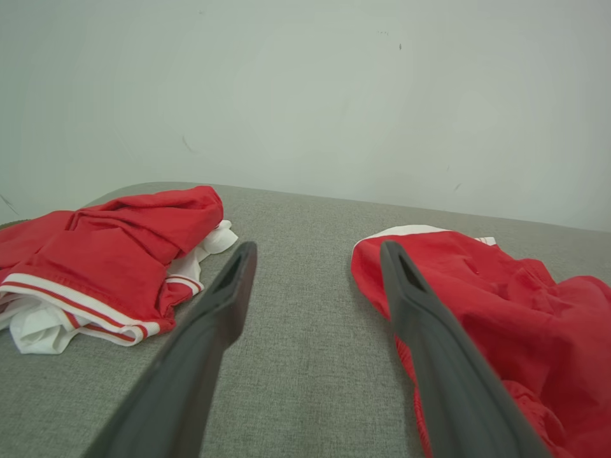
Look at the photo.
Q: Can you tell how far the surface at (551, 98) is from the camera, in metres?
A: 0.549 m
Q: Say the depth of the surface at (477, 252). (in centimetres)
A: 31.1 cm
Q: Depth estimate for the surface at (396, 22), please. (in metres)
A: 0.510 m
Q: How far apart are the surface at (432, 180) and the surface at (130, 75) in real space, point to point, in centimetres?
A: 61.4 cm
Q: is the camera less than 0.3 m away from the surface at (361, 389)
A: yes
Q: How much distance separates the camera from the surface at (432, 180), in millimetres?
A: 627 mm
